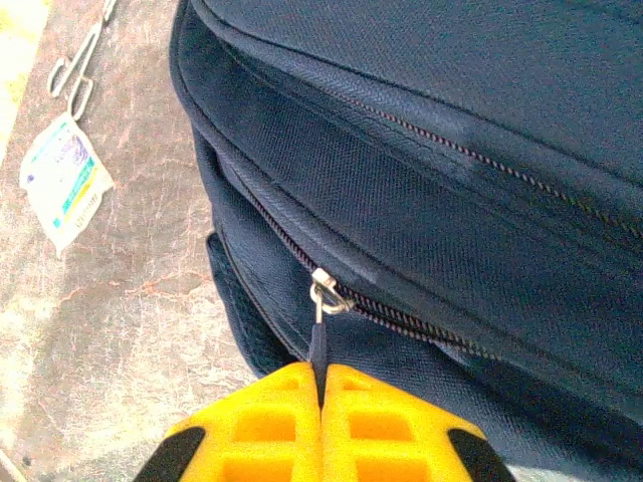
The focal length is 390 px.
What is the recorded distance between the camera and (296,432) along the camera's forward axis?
0.065 metres

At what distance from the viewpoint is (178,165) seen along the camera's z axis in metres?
0.302

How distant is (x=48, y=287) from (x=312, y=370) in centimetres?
38.0

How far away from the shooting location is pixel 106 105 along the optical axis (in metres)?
0.372

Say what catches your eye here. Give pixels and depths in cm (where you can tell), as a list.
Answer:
- white printed packet (65, 180): 37.1 cm
- backpack (452, 151)
- wire (97, 27)

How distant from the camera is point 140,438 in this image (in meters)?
0.272

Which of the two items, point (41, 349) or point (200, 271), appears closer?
point (200, 271)

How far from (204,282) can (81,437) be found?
16.9cm

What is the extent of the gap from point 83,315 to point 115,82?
0.716ft

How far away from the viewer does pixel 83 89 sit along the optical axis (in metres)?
0.399

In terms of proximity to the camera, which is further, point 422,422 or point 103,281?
point 103,281

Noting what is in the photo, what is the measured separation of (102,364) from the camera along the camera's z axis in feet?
1.005

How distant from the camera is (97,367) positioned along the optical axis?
1.012 feet

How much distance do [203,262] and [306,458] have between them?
230 millimetres

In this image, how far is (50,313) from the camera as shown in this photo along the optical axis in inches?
14.01

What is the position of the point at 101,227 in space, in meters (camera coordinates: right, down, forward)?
(-0.195, -0.009, 0.339)

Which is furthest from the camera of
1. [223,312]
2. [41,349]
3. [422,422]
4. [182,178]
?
[41,349]

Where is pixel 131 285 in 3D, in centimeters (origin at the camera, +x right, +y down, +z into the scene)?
(-15.2, 3.8, 30.5)
